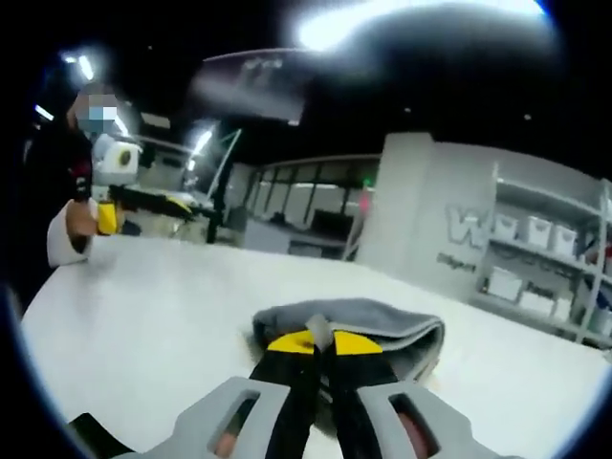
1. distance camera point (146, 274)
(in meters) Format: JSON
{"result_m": 0.26}
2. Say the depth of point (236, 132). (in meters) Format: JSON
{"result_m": 0.53}
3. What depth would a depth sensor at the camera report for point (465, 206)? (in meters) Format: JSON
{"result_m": 2.08}
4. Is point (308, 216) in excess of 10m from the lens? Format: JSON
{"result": false}
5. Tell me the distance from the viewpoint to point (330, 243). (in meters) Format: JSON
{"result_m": 2.81}
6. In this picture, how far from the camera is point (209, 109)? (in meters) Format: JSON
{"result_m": 0.56}
